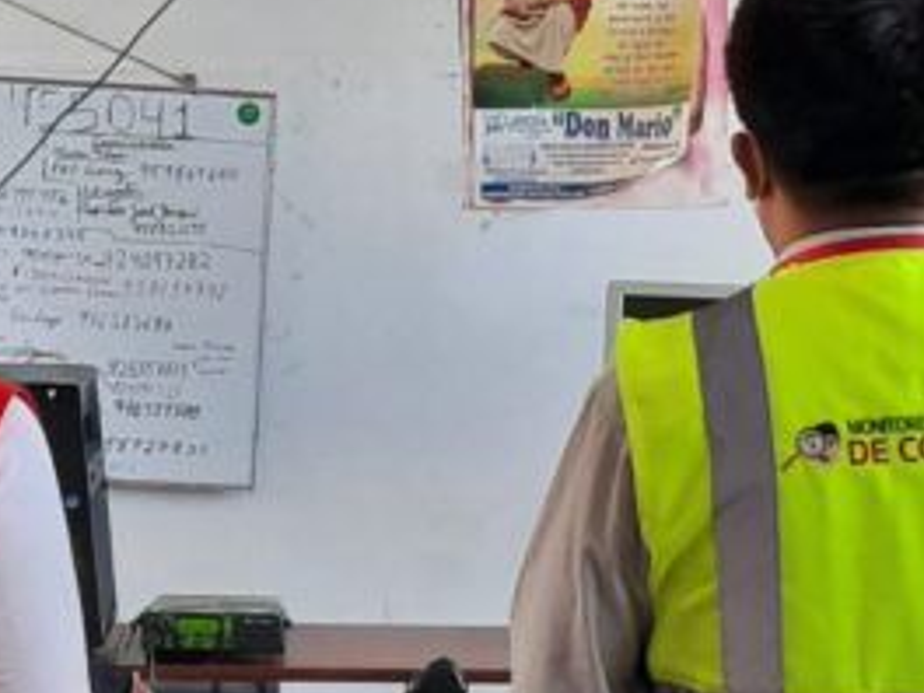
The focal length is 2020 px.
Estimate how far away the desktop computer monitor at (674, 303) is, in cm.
266.0
